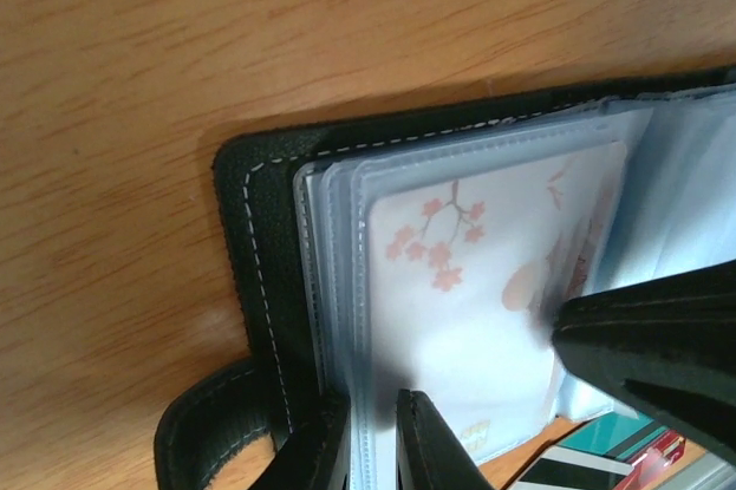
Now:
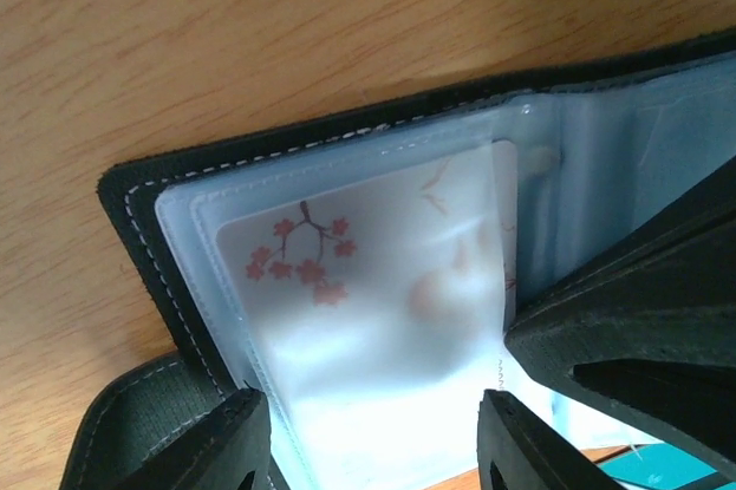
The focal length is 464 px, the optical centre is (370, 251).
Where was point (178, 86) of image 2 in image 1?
[325, 60]
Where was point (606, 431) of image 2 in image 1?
[593, 407]
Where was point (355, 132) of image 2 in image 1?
[486, 123]
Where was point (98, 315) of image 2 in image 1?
[159, 328]
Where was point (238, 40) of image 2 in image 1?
[397, 18]
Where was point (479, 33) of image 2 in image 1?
[589, 44]
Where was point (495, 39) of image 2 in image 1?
[598, 52]
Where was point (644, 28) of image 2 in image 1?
[692, 58]
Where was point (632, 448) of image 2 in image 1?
[592, 420]
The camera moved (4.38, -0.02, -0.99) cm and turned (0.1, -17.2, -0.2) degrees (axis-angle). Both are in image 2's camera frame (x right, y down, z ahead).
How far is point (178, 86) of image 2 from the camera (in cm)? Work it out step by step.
Match in image 1: (325, 60)
Lens distortion: small
Corrected for the turn = (325, 60) rotated by (-0.1, 17.2, 0.2) degrees = (466, 58)
Parallax in x = 466 - 178 = 288 px
Pixels from centre = 466 - 370 = 96 px
Depth = (focal length * move right - pixels from centre * move ahead) / parallax = (464 * 4.38 - 96 * (-0.99)) / 288 = (2032.32 - (-95.04)) / 288 = 2127.36 / 288 = 7.4 cm
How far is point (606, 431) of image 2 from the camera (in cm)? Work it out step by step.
Match in image 1: (593, 407)
Lens distortion: small
Corrected for the turn = (593, 407) rotated by (-0.1, 17.2, 0.2) degrees = (800, 445)
Parallax in x = 800 - 606 = 194 px
Pixels from centre = 800 - 370 = 430 px
Depth = (focal length * move right - pixels from centre * move ahead) / parallax = (464 * 4.38 - 430 * (-0.99)) / 194 = (2032.32 - (-425.7)) / 194 = 2458.02 / 194 = 12.7 cm
